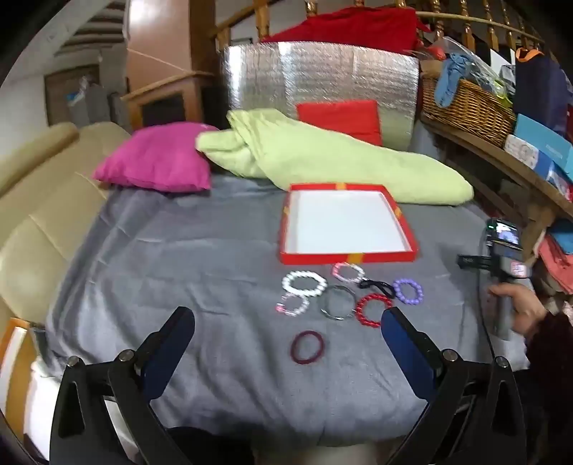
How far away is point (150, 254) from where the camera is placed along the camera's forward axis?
0.465 metres

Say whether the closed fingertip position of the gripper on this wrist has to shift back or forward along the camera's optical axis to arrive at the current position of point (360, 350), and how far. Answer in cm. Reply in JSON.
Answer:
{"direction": "forward", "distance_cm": 12.7}

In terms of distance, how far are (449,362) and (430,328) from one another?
0.872 feet

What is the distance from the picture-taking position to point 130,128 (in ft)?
2.733

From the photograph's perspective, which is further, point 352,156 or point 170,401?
point 352,156

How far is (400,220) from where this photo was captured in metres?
0.441

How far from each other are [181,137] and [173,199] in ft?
0.716

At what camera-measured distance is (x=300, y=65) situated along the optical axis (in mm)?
806

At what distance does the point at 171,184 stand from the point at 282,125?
1.241 ft

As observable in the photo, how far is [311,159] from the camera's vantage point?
548 millimetres

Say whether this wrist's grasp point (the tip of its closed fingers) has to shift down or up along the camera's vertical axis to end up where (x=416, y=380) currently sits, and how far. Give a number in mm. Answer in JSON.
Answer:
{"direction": "down", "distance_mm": 20}

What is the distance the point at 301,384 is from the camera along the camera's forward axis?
235 millimetres

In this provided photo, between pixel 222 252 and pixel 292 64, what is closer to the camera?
pixel 222 252

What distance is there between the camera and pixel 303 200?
554 mm

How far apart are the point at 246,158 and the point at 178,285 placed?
1.258ft

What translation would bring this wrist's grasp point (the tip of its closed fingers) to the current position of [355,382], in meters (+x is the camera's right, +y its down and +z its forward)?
(0.087, 0.137, 0.097)

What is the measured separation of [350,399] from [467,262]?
13.17 inches

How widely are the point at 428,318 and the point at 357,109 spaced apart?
0.990m

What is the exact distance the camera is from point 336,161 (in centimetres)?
54.6

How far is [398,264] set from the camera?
0.360m

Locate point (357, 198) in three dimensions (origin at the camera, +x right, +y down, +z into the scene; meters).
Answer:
(0.180, -0.120, 0.531)

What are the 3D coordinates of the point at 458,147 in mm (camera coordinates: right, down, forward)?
(970, -555, 864)

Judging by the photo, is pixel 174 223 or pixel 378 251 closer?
pixel 378 251

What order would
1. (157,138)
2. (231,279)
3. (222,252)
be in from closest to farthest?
(231,279), (222,252), (157,138)

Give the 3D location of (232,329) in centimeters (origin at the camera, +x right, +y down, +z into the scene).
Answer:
(-7.9, 12.4, 30.0)

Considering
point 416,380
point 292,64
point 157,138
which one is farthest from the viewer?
point 292,64

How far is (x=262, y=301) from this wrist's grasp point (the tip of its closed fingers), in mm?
212
